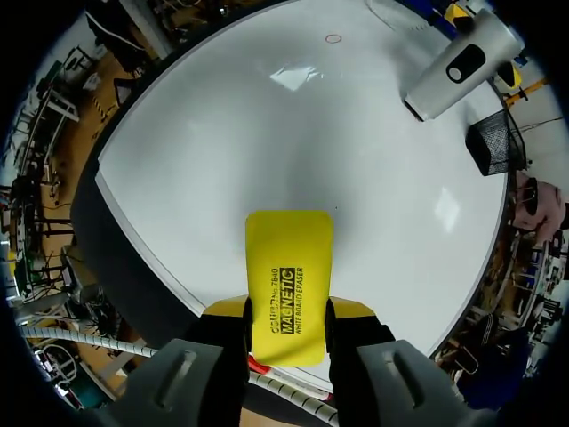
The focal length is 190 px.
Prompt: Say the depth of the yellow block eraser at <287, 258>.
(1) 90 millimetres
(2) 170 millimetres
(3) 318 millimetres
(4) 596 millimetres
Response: 1

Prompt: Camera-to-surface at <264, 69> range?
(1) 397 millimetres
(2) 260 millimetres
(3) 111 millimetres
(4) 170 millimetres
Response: 4

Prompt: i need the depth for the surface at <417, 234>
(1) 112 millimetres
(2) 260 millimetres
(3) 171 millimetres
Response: 3

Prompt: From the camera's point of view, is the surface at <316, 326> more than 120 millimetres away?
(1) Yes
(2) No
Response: 2

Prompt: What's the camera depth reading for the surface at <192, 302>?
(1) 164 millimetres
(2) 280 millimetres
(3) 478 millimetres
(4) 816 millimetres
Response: 1

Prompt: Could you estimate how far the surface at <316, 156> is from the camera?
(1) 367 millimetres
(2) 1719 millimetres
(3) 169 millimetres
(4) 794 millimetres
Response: 3

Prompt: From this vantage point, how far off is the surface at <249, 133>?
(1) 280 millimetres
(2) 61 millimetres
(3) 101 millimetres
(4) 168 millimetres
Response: 4

